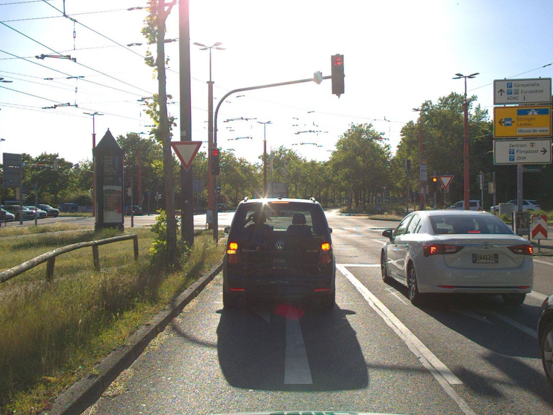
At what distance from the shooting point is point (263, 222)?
26.6 feet

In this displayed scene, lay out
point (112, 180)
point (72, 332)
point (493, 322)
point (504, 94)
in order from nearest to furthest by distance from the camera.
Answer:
point (72, 332), point (493, 322), point (504, 94), point (112, 180)

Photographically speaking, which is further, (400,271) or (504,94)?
(504,94)

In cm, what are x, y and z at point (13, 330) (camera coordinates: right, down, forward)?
(-246, 110, 527)

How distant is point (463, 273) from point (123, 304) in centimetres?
482

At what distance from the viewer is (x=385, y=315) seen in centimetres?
788

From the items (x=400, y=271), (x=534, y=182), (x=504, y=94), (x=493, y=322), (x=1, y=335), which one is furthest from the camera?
(x=534, y=182)

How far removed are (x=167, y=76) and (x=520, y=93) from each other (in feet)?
51.4

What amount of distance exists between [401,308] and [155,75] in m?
7.37

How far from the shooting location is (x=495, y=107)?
22.3 metres

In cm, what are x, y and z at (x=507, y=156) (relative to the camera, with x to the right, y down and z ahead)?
(929, -196, 2227)

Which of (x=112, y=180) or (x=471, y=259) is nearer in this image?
(x=471, y=259)

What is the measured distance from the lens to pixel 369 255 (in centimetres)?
1787

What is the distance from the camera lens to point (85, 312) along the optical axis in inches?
270

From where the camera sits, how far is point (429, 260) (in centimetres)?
839

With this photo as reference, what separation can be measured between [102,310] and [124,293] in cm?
125

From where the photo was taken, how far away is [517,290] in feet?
26.5

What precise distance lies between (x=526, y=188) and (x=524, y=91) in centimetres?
5416

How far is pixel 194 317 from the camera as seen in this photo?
7697 millimetres

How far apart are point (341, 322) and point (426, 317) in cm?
125

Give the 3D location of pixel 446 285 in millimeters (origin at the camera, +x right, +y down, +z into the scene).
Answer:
(2495, 1092, 8153)

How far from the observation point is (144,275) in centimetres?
958

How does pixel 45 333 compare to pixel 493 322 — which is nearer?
pixel 45 333
